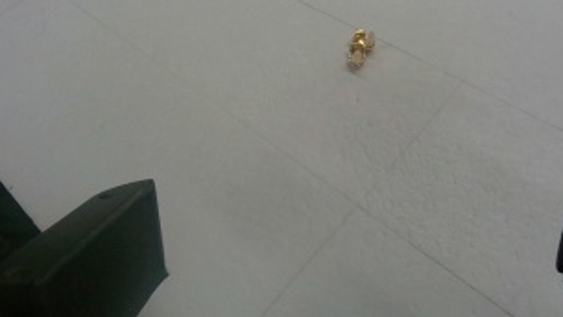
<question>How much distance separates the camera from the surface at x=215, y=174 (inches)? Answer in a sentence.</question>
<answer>The distance from the camera to the surface at x=215, y=174 is 8 inches.</answer>
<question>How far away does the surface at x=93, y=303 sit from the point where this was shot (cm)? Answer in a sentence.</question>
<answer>The surface at x=93, y=303 sits 7 centimetres from the camera.</answer>
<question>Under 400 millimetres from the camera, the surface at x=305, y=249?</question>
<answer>yes</answer>
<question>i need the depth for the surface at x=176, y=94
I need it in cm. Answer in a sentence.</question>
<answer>Relative to the camera, the surface at x=176, y=94 sits at a depth of 25 centimetres.</answer>
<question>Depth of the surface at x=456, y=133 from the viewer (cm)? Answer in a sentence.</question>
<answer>The distance between the lens and the surface at x=456, y=133 is 19 centimetres.</answer>
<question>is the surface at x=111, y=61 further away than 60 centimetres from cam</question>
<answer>no</answer>
